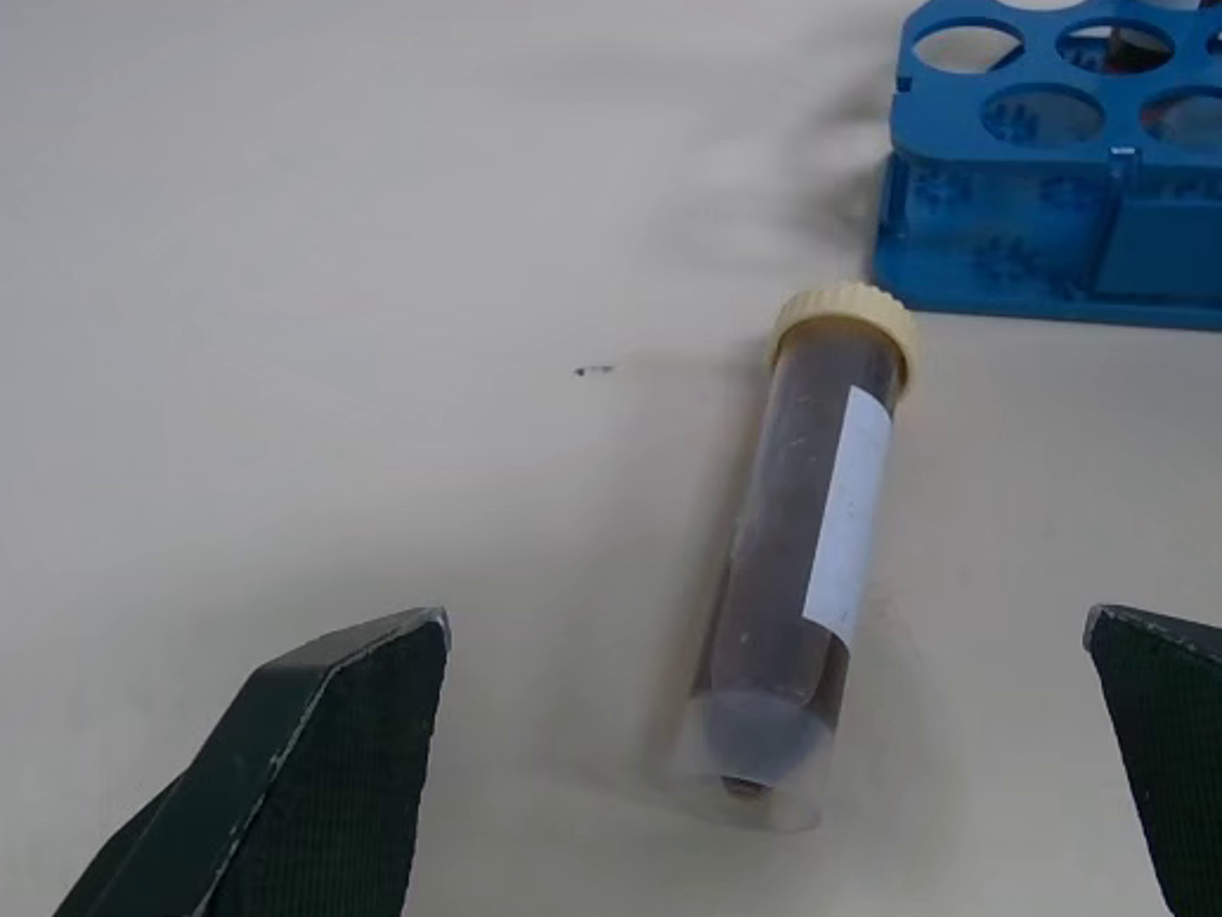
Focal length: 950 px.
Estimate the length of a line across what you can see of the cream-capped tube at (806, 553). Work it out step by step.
Actual span ≈ 2.6 cm
Edge pixels: (734, 539), (866, 566)
Apparent span = sqrt((866 - 734)^2 + (566 - 539)^2) = 135 px
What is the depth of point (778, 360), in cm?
21.3
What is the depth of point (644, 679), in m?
0.184
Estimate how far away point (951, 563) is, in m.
0.193
